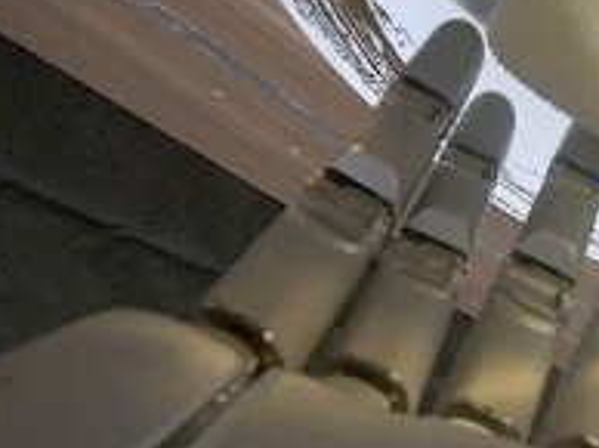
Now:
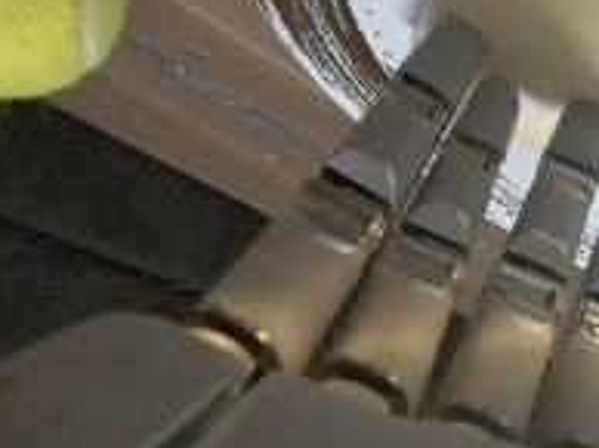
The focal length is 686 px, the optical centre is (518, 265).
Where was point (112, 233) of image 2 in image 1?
[47, 168]
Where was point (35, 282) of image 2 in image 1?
out of view
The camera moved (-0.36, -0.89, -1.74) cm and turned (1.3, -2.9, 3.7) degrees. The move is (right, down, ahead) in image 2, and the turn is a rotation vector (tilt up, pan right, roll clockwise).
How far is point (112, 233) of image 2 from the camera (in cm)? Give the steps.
Same point in image 1: (47, 168)
Lens distortion: small, but non-square pixels can throw off triangulation
Estimated depth ≈ 51.9 cm
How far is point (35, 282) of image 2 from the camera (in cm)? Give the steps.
Same point in image 1: out of view, so can't triangulate
Estimated depth ≈ 49.3 cm
